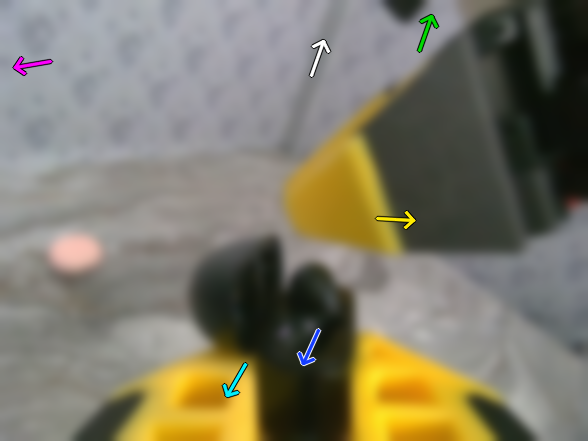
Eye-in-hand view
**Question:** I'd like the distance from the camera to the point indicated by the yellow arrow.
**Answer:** From the lens, the point indicated by the yellow arrow is about 8.4 cm away.

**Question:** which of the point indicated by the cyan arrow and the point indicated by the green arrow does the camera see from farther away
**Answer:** Of the point indicated by the cyan arrow and the point indicated by the green arrow, the more distant from the viewpoint is the point indicated by the green arrow.

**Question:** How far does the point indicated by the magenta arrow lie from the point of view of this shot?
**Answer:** Relative to the camera, the point indicated by the magenta arrow sits at a depth of 43.1 cm.

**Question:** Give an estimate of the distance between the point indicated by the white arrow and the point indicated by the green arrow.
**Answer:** As the crow flies, the point indicated by the white arrow to the point indicated by the green arrow is 23.0 cm.

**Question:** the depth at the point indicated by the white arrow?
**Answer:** The point indicated by the white arrow has a depth from the camera of 78.9 cm.

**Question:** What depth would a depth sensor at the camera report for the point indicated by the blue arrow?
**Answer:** Seen from the camera, the point indicated by the blue arrow lies at a depth of 5.8 cm.

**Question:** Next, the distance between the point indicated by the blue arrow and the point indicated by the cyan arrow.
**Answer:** The estimated distance from the point indicated by the cyan arrow to the point indicated by the blue arrow is 1.4 cm.

